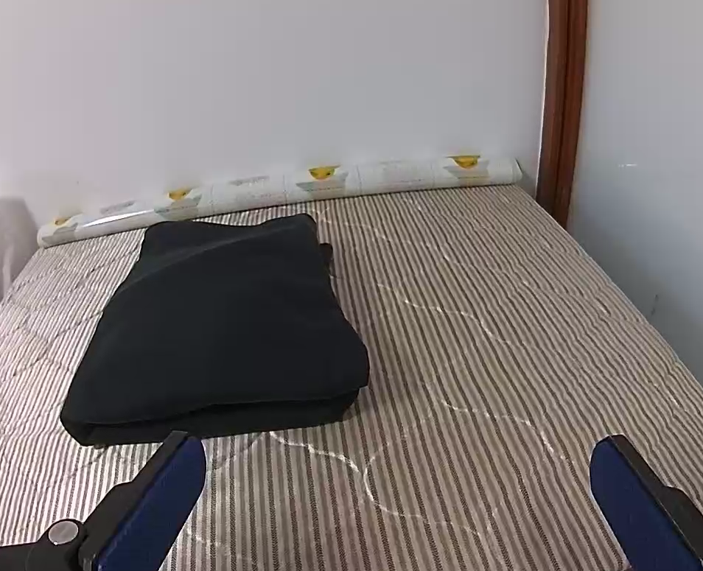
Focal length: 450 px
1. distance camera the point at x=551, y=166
Roughly 0.742 metres.
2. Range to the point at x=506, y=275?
I'd estimate 0.548 metres.
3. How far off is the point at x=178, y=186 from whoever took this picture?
Its depth is about 0.738 metres.
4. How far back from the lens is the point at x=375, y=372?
Somewhere near 0.437 metres.
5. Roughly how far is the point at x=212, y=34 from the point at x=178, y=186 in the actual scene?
My estimate is 0.263 metres.
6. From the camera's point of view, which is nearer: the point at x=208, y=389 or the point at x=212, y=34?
It looks like the point at x=208, y=389 is nearer.
